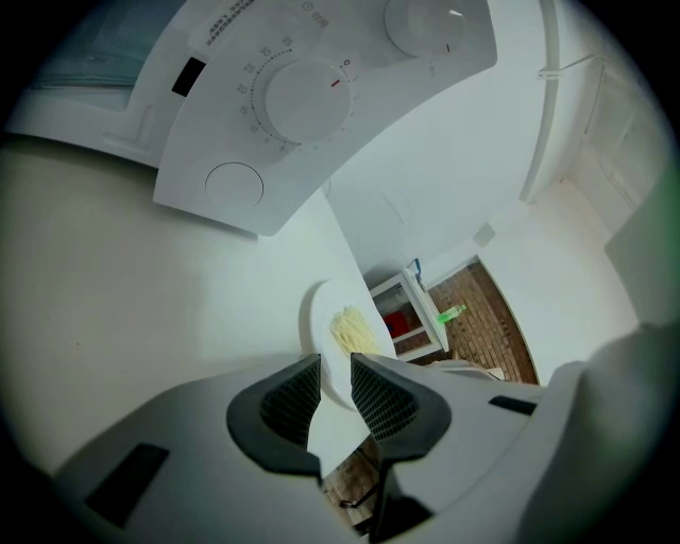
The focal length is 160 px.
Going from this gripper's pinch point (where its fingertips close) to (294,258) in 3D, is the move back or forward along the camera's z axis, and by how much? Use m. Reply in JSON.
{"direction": "forward", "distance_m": 0.063}

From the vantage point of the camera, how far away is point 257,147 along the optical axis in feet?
0.220

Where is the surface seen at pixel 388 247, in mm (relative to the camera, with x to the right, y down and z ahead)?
(324, -205, 1022)

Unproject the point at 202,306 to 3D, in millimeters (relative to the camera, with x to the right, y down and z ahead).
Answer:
(-80, 17, 77)

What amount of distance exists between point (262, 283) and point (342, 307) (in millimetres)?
97

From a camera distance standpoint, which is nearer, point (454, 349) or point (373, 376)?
point (373, 376)

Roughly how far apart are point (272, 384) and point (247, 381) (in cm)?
1.3

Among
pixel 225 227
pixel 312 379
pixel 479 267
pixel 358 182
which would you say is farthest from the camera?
pixel 479 267

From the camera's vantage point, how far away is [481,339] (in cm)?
130.0

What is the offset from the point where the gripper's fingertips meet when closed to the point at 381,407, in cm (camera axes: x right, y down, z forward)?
(1.5, 1.7, -3.8)

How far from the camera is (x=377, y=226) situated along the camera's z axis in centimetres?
81.1

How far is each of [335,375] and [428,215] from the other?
1023 millimetres

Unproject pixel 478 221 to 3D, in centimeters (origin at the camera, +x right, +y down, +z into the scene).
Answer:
(124.4, -50.6, 112.5)

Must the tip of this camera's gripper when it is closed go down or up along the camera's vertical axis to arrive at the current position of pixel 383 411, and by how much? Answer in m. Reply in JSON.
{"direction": "down", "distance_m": 0.019}

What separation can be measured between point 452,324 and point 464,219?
1.130 meters

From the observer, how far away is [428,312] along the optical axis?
93.0 centimetres

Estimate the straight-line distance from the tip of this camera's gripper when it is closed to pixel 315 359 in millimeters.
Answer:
26

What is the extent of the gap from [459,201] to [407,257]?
1.898ft

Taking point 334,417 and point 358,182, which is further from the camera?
point 358,182

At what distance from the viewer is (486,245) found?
129.4cm

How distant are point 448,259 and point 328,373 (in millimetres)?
1813

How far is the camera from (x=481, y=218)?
109.4cm

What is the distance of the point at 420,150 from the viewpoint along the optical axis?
1.565 ft

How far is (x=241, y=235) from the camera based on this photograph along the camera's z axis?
0.419ft

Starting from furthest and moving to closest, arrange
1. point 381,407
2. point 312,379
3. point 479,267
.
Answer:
point 479,267
point 312,379
point 381,407

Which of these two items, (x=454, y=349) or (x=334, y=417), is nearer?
(x=334, y=417)

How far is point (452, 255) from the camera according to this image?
4.835 feet
